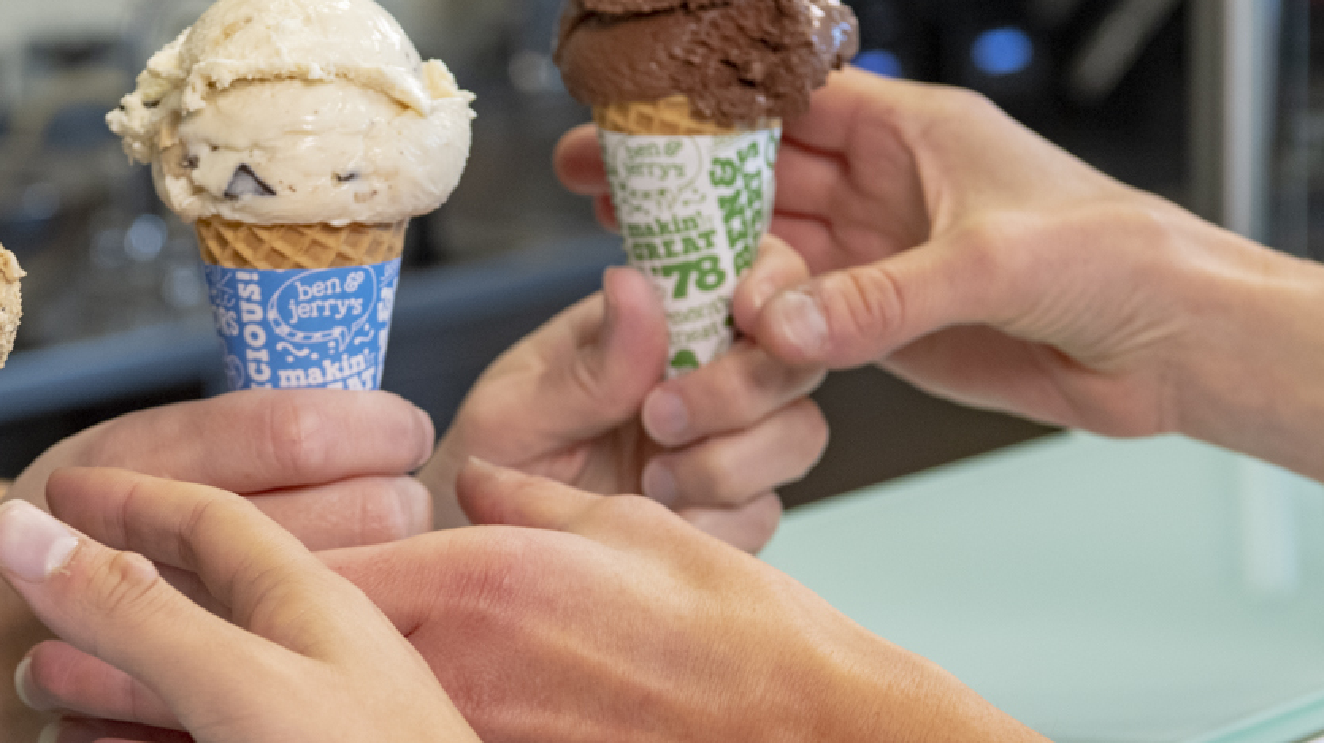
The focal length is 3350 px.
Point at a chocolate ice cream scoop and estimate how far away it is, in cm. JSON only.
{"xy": [700, 2], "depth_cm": 75.8}
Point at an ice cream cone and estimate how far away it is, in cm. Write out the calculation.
Pixel: (688, 209)
Edge pixels: (669, 95), (714, 358)
Span in pixels = sqrt((714 - 669)^2 + (358 - 95)^2) = 267 px
Real span: about 6.3 cm
Distance from the camera = focal length * real span / span in pixels = 3350 * 6.3 / 267 = 79.0 cm
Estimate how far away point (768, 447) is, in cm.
80.7
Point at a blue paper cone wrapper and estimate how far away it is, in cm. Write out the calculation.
Pixel: (305, 323)
Edge pixels: (216, 323), (387, 323)
Span in pixels = 387 - 216 = 171 px
Real span: about 3.6 cm
Distance from the camera = focal length * real span / span in pixels = 3350 * 3.6 / 171 = 70.5 cm
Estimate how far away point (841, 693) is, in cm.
65.1
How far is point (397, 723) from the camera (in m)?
0.598
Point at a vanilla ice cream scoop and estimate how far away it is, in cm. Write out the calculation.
Pixel: (297, 114)
Edge pixels: (119, 100), (466, 124)
Span in pixels = sqrt((466 - 119)^2 + (124 - 100)^2) = 348 px
Real span: about 7.2 cm
Distance from the camera = focal length * real span / span in pixels = 3350 * 7.2 / 348 = 69.3 cm
